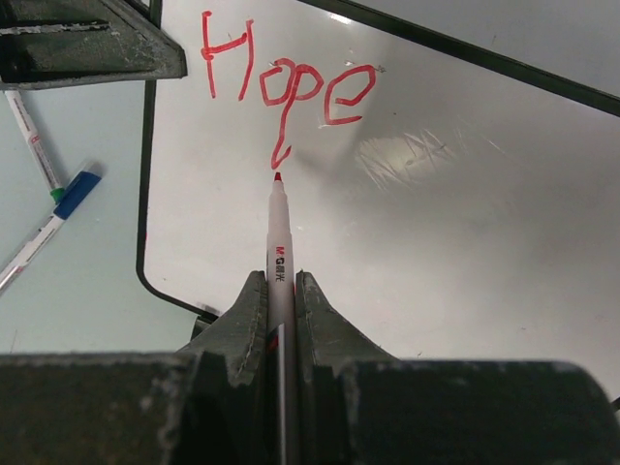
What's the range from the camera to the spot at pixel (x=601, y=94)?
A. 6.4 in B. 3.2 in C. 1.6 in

A. 6.4 in

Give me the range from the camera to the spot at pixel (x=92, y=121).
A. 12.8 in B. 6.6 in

A. 12.8 in

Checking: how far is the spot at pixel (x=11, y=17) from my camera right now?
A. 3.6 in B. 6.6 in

B. 6.6 in

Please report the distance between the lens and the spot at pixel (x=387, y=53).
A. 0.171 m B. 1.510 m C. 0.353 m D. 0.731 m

A. 0.171 m

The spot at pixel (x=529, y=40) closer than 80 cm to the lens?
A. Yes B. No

A. Yes

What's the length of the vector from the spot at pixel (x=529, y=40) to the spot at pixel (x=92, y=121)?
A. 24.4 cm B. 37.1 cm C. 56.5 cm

B. 37.1 cm

